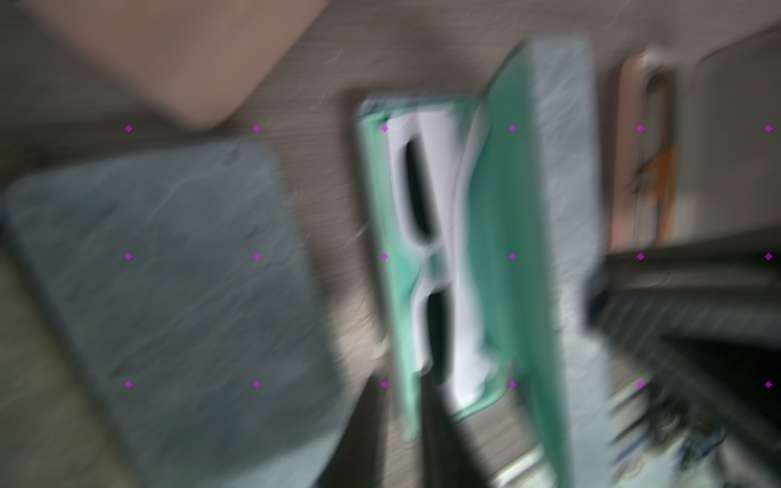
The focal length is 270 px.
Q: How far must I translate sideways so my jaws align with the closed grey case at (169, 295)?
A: Left 64 mm
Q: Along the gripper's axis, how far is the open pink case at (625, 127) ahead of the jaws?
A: 153 mm
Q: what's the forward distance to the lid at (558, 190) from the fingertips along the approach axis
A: 21 mm
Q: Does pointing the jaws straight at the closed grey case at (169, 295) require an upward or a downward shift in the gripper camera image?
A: Up
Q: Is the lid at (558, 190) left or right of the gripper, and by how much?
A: Right 51 mm
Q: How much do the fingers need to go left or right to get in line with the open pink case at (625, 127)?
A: Right 170 mm
